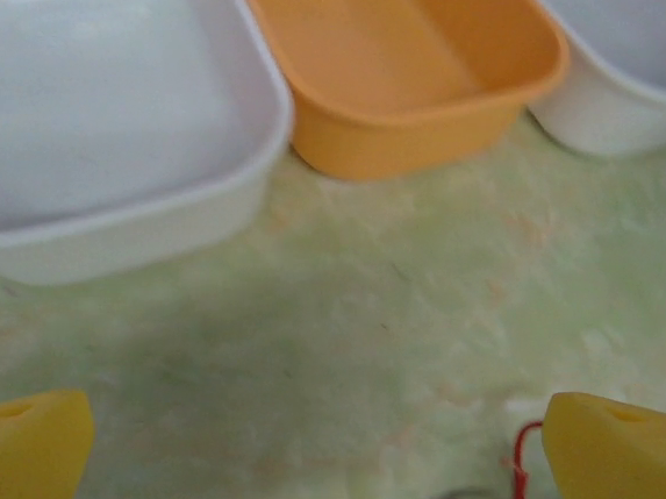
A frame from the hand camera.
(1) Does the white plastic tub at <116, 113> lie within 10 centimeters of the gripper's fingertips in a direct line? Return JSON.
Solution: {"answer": false}
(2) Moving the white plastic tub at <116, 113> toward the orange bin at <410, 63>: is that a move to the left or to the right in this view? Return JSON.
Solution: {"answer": "right"}
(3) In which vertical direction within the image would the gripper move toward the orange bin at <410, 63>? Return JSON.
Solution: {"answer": "up"}
